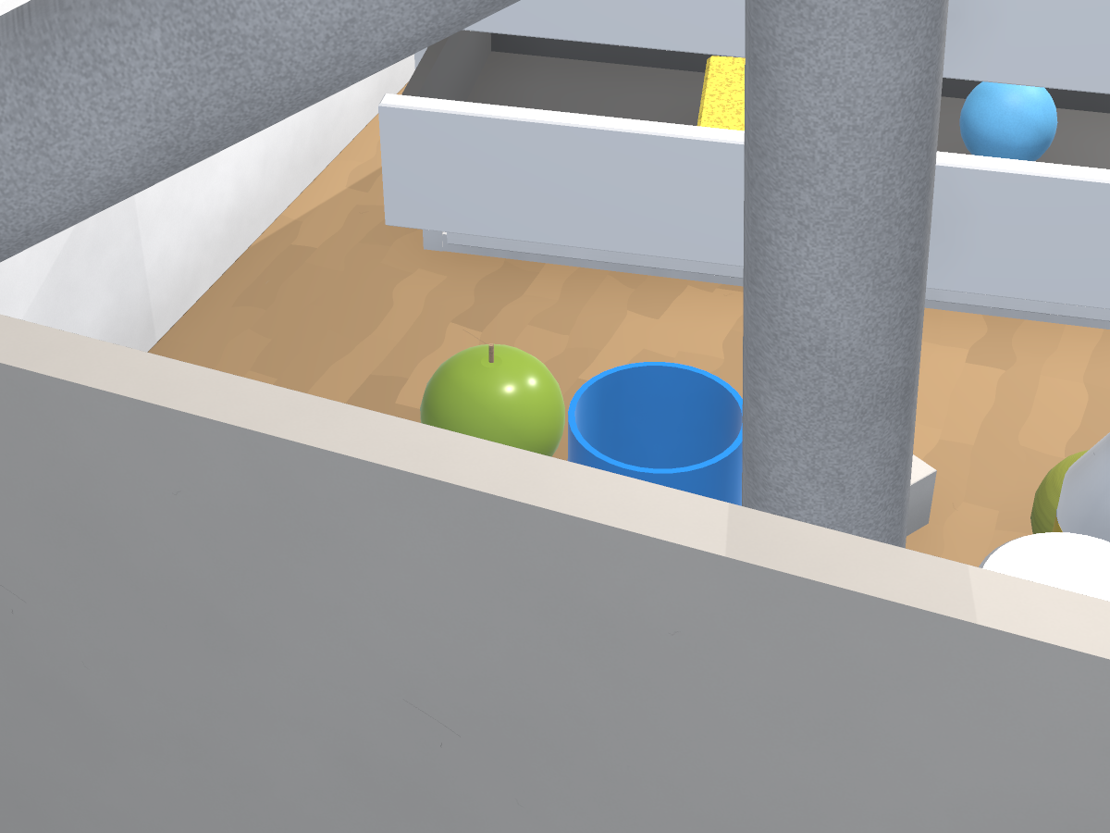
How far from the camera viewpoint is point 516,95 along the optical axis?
109.7cm

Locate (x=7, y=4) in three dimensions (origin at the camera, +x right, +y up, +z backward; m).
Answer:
(-0.256, 0.193, -0.916)

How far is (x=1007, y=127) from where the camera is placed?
1.001 metres

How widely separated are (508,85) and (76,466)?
588 millimetres

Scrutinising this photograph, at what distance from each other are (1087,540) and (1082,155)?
344 millimetres

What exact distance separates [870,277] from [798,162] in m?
0.042

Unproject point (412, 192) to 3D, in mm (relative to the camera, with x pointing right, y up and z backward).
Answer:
(-72, 112, -978)

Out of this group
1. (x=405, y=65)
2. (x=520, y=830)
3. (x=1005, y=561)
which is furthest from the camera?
(x=405, y=65)

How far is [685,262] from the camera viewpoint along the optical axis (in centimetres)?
110.9

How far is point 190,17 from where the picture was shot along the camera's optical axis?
454 mm

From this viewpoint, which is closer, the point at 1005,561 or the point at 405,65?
the point at 1005,561

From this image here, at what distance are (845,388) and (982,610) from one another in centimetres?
11.1

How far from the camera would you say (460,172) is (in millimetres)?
965

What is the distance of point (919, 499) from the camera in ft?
3.100

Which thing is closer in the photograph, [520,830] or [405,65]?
[520,830]

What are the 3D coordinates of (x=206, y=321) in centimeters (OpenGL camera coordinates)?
(-19.5, 5.3, -109.7)

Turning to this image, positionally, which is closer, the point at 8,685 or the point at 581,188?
the point at 8,685

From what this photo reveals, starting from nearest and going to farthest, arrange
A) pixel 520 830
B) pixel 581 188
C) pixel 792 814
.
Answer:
pixel 792 814 → pixel 520 830 → pixel 581 188

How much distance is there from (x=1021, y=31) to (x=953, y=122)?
0.158 m

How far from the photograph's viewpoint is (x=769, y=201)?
54.0 centimetres

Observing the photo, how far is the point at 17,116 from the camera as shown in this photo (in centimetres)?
45.7

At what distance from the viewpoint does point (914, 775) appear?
50.8 centimetres

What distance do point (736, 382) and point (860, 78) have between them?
0.555m
